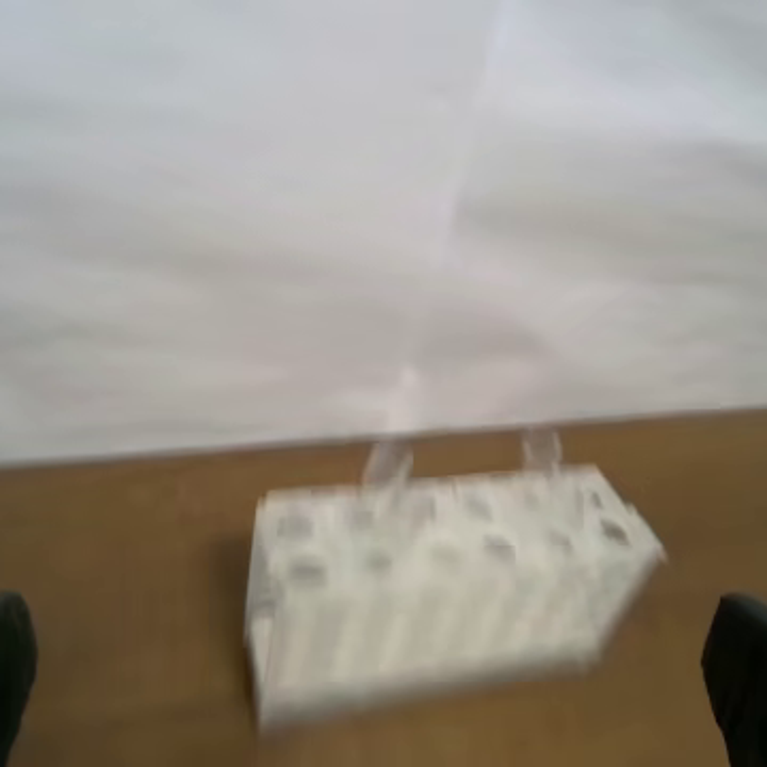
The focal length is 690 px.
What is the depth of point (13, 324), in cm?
37.3
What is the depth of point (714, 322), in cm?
53.0
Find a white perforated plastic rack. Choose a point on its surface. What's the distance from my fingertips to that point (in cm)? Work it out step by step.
Where the fingertips would meet: pixel (366, 641), depth: about 9.6 cm
White perforated plastic rack: pixel (437, 584), depth: about 30.4 cm
Forward = object depth - fingertip depth = 30.4 - 9.6 = 20.8 cm
Right of the fingertips: about 3.2 cm
Down from the fingertips: about 5.2 cm
Distance = sqrt(forward^2 + right^2 + down^2) = sqrt(20.8^2 + 3.2^2 + 5.2^2) = 21.7 cm
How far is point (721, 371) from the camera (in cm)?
56.9
